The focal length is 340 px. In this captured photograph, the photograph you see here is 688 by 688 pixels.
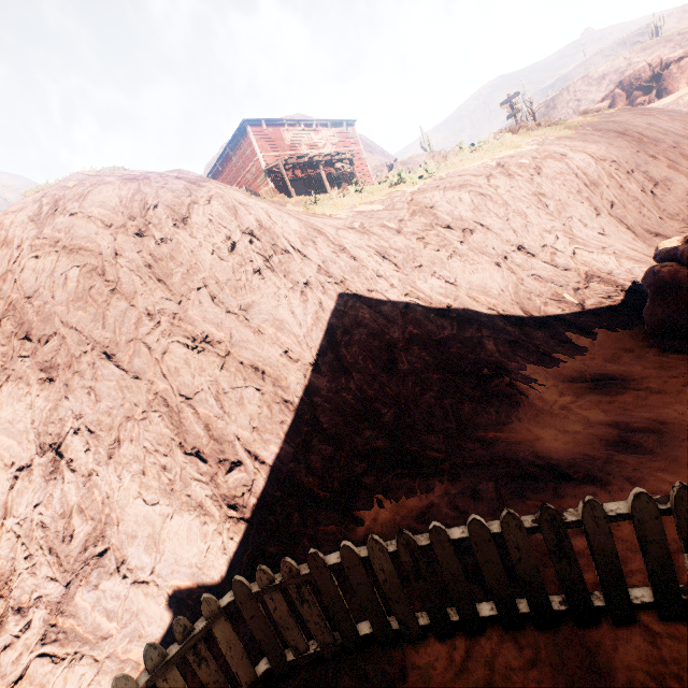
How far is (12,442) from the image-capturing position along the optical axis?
5023 mm

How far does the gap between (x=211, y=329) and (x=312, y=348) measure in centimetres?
174

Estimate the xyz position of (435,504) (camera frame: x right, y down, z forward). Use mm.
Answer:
(1093, 1911, 4090)

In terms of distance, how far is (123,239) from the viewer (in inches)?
261

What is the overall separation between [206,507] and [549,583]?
3.82 meters

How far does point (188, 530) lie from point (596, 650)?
13.6 feet

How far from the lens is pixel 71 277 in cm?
637

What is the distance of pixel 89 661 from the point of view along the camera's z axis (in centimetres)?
352

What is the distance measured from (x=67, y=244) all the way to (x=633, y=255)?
39.7 feet

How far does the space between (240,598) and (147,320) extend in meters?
4.66

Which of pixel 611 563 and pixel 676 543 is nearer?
pixel 611 563

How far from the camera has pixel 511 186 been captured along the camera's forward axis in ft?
28.2

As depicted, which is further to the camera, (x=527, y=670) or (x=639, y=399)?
(x=639, y=399)

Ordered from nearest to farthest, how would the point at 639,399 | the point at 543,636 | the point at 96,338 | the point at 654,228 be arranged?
the point at 543,636
the point at 639,399
the point at 96,338
the point at 654,228

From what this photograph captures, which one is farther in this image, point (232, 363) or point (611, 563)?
point (232, 363)

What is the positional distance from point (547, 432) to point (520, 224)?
17.9ft

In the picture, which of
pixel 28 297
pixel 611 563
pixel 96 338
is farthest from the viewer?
pixel 28 297

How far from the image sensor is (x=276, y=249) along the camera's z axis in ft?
22.1

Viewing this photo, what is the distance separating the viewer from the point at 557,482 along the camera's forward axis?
12.5ft

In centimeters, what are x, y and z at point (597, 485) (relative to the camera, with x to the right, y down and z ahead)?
(263, 147, 358)

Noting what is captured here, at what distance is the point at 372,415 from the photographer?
527 centimetres

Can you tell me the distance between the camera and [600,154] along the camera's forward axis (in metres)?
10.1

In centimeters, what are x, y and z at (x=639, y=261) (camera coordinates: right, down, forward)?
(659, -184, 768)
